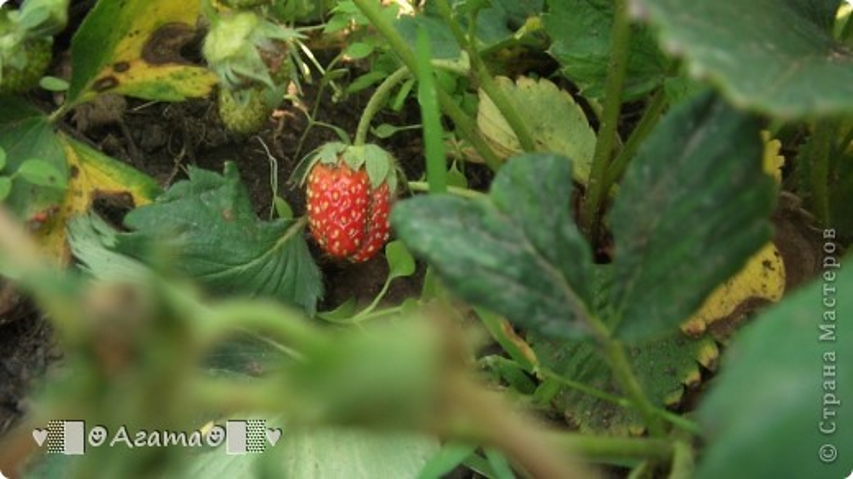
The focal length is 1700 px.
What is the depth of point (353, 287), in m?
0.461
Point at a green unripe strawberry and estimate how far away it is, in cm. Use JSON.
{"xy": [246, 50], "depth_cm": 40.8}
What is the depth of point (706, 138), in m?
0.290
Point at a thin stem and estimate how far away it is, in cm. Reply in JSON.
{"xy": [430, 118], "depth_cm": 37.3}
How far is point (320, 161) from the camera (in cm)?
42.9
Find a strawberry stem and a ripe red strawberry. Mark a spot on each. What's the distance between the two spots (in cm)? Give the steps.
Strawberry stem: at (378, 104), depth ≈ 44.0 cm
Ripe red strawberry: at (350, 200), depth ≈ 42.2 cm
Offset across the image ≈ 2.6 cm
Depth offset = 44.0 − 42.2 = 1.8 cm
Straight-line distance = √(offset across the image² + depth offset²) = √(2.6² + 1.8²) = 3.2 cm
